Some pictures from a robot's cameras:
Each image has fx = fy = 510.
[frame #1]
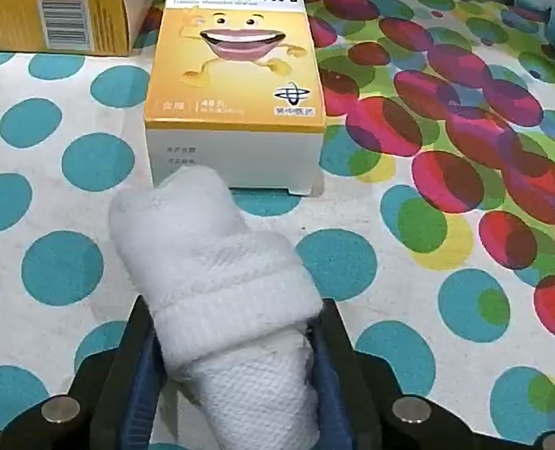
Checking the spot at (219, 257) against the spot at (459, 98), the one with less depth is the spot at (219, 257).
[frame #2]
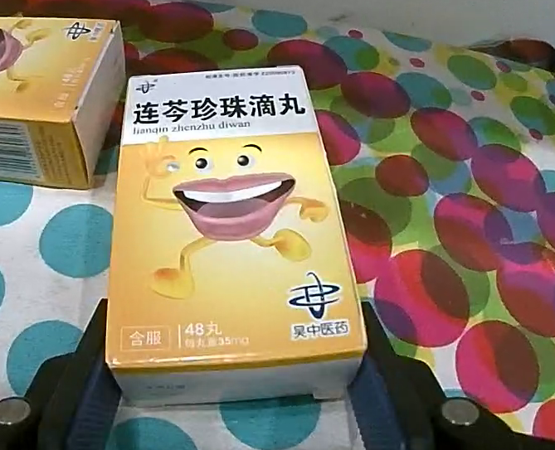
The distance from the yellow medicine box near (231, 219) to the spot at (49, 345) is 0.058 m.
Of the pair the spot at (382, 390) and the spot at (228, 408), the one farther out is the spot at (228, 408).
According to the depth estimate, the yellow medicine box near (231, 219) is 0.112 m from the camera.
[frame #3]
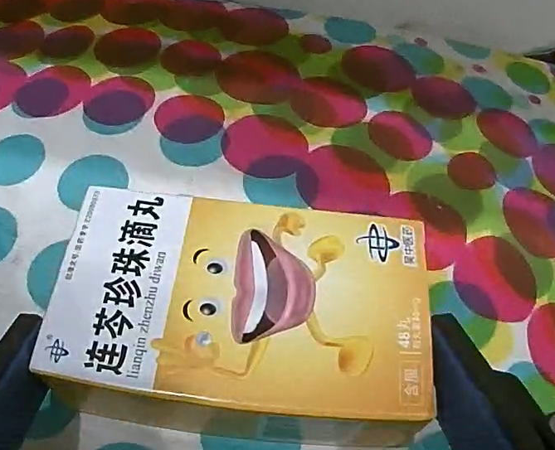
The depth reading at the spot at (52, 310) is 0.099 m.
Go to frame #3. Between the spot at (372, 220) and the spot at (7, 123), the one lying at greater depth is the spot at (7, 123).
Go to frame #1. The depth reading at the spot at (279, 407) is 0.096 m.
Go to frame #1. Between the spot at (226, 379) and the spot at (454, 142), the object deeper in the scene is the spot at (454, 142).
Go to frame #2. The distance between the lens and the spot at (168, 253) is 0.106 m.
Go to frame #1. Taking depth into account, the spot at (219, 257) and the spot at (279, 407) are 0.033 m apart.
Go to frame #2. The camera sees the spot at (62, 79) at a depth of 0.133 m.
